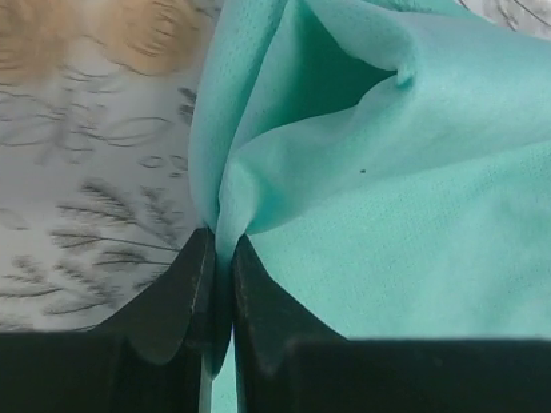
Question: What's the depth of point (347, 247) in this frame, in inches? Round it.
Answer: 7 in

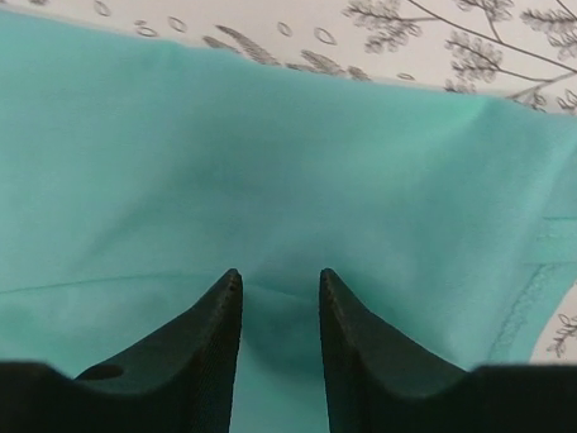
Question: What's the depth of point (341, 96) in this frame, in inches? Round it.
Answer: 6 in

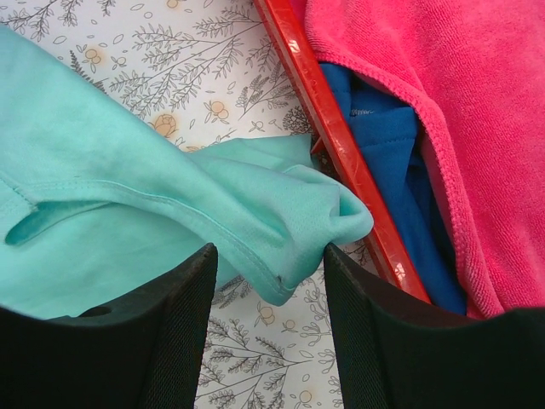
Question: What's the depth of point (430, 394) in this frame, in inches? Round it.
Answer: 2 in

